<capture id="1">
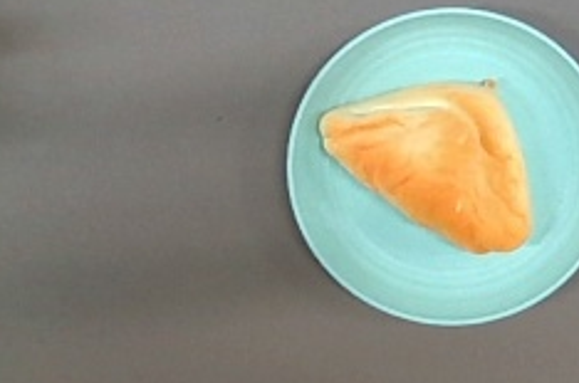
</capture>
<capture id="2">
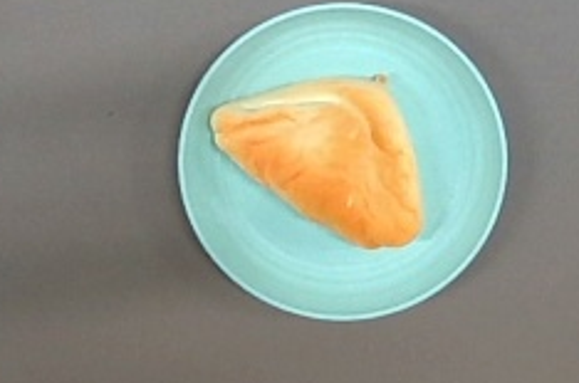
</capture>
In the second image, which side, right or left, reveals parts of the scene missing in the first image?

right

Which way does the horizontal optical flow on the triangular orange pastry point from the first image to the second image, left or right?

left

